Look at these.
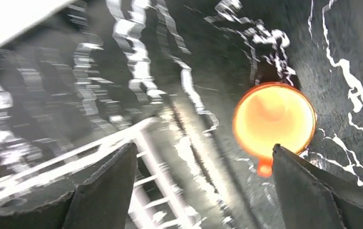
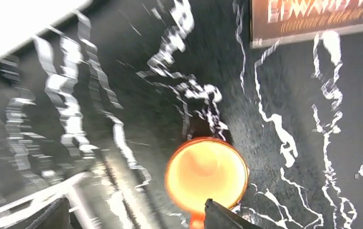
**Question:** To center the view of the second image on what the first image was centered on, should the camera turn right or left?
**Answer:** Left

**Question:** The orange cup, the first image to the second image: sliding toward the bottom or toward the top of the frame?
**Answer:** Toward the bottom

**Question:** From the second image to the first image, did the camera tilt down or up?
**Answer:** Down

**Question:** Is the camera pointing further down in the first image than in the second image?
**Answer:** Yes

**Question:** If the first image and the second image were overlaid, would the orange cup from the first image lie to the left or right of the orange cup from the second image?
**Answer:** Right

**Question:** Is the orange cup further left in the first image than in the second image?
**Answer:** No

